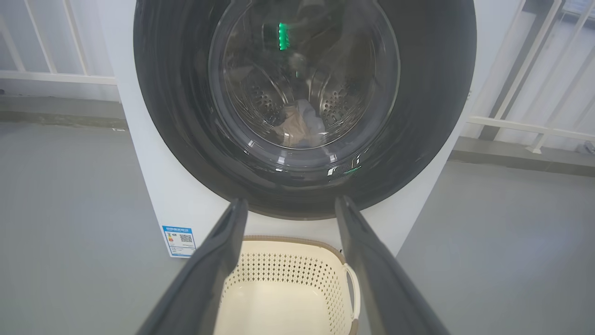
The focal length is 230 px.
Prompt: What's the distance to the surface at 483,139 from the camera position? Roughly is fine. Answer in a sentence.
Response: The z-distance from the camera to the surface at 483,139 is 1191 millimeters.

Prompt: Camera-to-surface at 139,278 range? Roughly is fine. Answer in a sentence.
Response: Measured from the camera, the surface at 139,278 is 509 millimeters away.

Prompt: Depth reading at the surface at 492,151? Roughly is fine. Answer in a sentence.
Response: The distance between the lens and the surface at 492,151 is 1116 millimeters.

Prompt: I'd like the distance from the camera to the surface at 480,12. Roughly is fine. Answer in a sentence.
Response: The estimated depth of the surface at 480,12 from the camera is 296 millimeters.

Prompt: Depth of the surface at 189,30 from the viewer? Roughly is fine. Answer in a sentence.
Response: The surface at 189,30 sits 294 millimeters from the camera.

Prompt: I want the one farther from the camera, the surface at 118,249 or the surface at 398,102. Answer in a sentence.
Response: Depth comparison of the surface at 118,249 and the surface at 398,102: the farther is the surface at 118,249.

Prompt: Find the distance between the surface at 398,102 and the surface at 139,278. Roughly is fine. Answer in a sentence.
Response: Measured in 3D, the distance from the surface at 398,102 to the surface at 139,278 is 646 millimeters.

